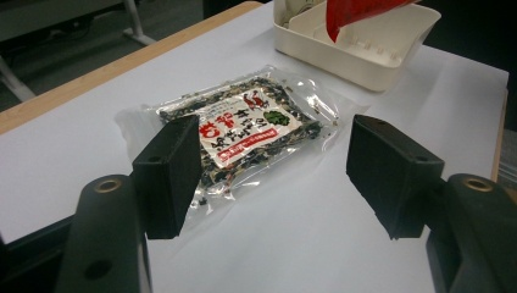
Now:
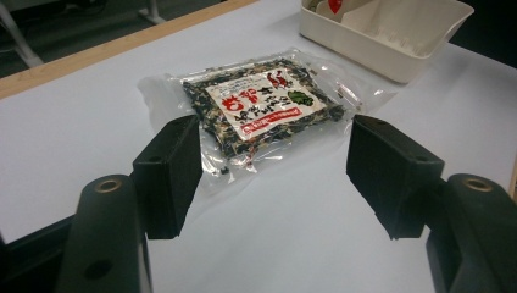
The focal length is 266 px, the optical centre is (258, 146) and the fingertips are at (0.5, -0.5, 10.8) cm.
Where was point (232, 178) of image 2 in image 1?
[210, 209]
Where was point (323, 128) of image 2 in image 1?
[300, 148]
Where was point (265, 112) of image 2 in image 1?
[241, 137]
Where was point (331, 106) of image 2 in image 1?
[307, 124]
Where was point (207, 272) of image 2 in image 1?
out of view
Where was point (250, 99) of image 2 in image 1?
[226, 124]
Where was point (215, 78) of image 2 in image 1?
[191, 105]
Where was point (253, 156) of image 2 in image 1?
[230, 184]
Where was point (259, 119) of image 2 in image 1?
[235, 144]
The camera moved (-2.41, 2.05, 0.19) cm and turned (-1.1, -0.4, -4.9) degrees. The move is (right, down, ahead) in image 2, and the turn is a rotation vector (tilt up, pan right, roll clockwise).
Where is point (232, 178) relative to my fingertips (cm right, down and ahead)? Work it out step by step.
In image 1: (210, 209)
Lens distortion: small
With the camera's turn undone = (210, 209) rotated by (1.1, 0.4, 4.9) degrees = (207, 199)
Shift in x = 207 - 232 = -25 px
Pixels from centre = 207 - 258 = -51 px
Depth = (focal length × move right - pixels from centre × move ahead) / shift = (266 × (-2.41) - (-51) × 0.19) / (-25) = (-641.06 - (-9.69)) / (-25) = -631.37 / (-25) = 25.3 cm
Right of the camera = (x - centre x) × depth / focal length = (232 - 258) × 25.3 / 266 = -2.5 cm
Down from the camera = (y - centre y) × depth / focal length = (178 - 146) × 25.3 / 266 = 3.0 cm
Offset = (right, down, depth) - fingertips = (-2.5, 3.0, 25.3) - (0.5, -0.5, 10.8) = (-3.0, 3.5, 14.5) cm
Between the fingers? no
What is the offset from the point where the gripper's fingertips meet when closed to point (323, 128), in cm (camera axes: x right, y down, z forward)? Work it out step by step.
In image 1: (300, 148)
Lens distortion: small
With the camera's turn undone = (300, 148) rotated by (1.1, 0.4, 4.9) degrees = (302, 147)
Shift in x = 302 - 323 = -21 px
Pixels from centre = 302 - 258 = 44 px
Depth = (focal length × move right - pixels from centre × move ahead) / shift = (266 × (-2.41) - 44 × 0.19) / (-21) = (-641.06 - 8.36) / (-21) = -649.42 / (-21) = 30.9 cm
Right of the camera = (x - centre x) × depth / focal length = (323 - 258) × 30.9 / 266 = 7.6 cm
Down from the camera = (y - centre y) × depth / focal length = (128 - 146) × 30.9 / 266 = -2.1 cm
Offset = (right, down, depth) - fingertips = (7.6, -2.1, 30.9) - (0.5, -0.5, 10.8) = (7.1, -1.6, 20.1) cm
Between the fingers? no
